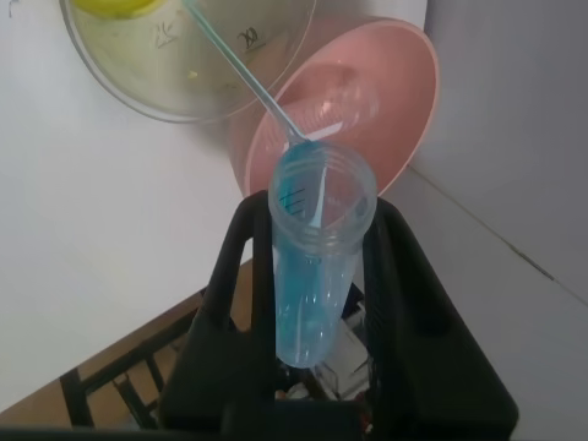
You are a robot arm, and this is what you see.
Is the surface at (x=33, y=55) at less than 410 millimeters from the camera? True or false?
true
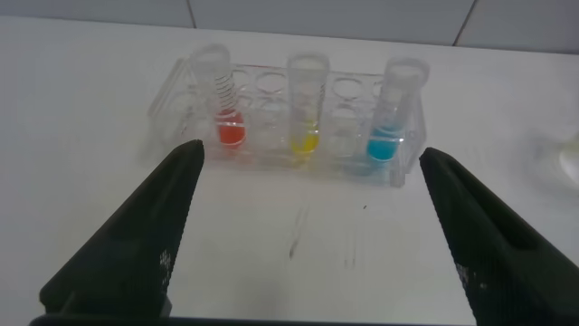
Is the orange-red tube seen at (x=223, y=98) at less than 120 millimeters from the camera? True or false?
false
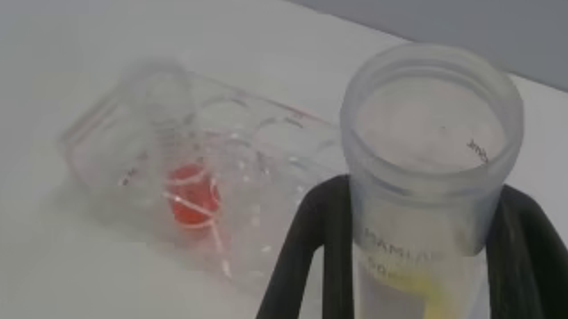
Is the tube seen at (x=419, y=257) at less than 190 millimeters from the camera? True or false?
true
